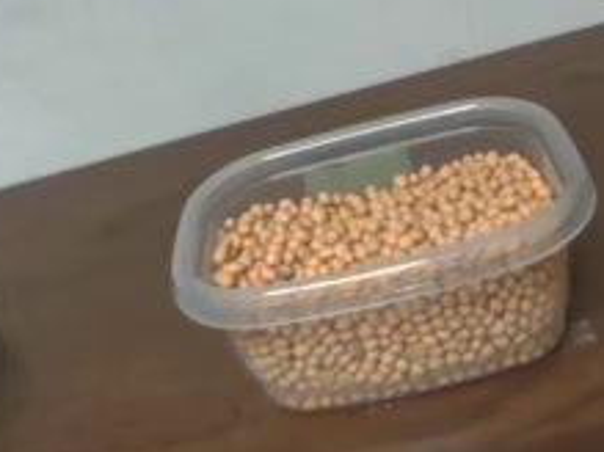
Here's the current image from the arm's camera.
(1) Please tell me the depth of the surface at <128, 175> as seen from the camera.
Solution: About 60.8 cm
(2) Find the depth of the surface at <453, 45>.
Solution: About 60.1 cm
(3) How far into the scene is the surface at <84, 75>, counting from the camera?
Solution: About 59.7 cm
